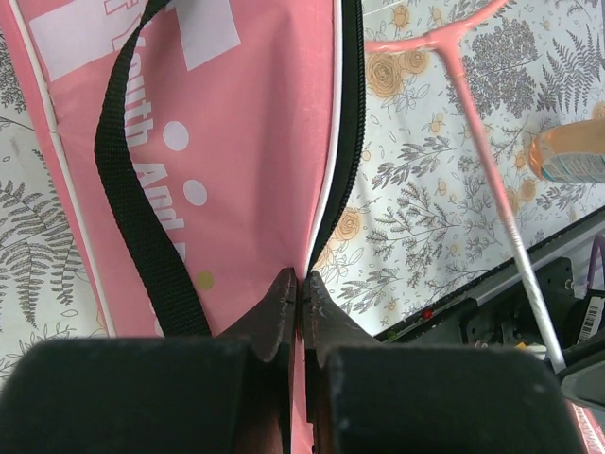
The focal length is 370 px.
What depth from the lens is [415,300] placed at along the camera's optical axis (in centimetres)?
37.5

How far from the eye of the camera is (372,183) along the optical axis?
33.8 centimetres

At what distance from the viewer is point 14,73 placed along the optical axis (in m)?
0.21

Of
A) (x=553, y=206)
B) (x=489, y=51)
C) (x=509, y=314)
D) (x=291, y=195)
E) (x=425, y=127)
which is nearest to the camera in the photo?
(x=291, y=195)

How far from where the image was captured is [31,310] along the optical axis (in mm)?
232

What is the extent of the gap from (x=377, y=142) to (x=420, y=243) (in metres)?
0.11

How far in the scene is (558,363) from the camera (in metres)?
0.22

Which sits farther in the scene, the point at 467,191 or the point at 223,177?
the point at 467,191

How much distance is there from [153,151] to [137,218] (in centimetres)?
3.6

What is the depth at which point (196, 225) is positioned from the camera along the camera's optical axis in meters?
0.17

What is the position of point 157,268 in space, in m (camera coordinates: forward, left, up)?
(0.184, 0.073, -0.019)

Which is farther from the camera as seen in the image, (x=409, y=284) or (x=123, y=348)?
(x=409, y=284)

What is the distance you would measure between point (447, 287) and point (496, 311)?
0.259 ft

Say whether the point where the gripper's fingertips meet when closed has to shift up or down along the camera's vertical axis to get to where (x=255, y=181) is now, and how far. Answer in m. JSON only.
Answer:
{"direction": "up", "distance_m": 0.039}

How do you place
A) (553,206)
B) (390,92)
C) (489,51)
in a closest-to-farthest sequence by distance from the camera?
(390,92) < (489,51) < (553,206)

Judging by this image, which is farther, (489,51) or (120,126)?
(489,51)

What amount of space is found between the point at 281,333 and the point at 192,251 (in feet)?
0.34

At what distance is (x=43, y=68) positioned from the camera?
195 millimetres

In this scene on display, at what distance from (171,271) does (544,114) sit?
18.40 inches

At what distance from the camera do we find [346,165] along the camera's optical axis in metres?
0.13

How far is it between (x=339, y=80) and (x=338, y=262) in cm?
22.6

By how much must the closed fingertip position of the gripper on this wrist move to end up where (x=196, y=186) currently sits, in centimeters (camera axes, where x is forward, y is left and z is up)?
(1.5, 4.6, 3.9)

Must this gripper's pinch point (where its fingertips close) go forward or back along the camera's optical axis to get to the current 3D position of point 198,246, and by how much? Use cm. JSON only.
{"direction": "forward", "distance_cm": 2.2}

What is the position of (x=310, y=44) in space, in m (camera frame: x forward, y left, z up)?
(0.117, -0.002, 0.059)

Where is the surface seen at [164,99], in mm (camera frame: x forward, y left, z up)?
(165, 63, 59)

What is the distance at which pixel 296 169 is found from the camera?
4.86 inches

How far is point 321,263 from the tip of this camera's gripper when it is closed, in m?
0.17
